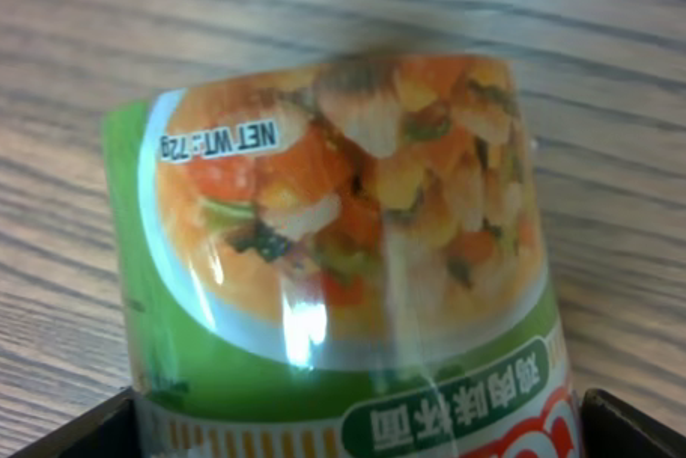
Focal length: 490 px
My hand camera: how far up or down to the instant noodle cup near (349,366) from my aim? (in millimetres) A rough figure will do. Answer: Looks like 28 mm up.
